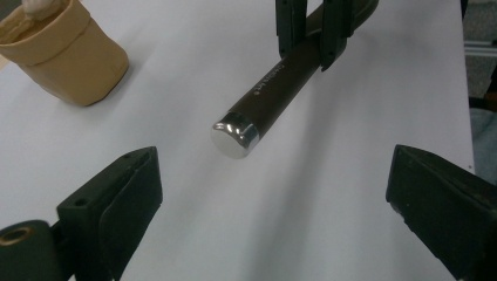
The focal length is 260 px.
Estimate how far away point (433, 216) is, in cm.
7.4
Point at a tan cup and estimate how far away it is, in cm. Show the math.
Location: (65, 57)
Edges: (33, 78), (93, 19)
Apparent size = √((93 − 33)² + (78 − 19)²) = 84 px
Actual size ≈ 7.4 cm
Depth = focal length × actual size / apparent size = 260 × 7.4 / 84 = 22.9 cm
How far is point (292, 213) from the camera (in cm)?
16.9
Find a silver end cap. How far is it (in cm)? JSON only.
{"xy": [235, 136], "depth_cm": 10.2}
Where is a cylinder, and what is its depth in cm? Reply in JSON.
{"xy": [276, 82], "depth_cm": 12.1}
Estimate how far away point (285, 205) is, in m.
0.172
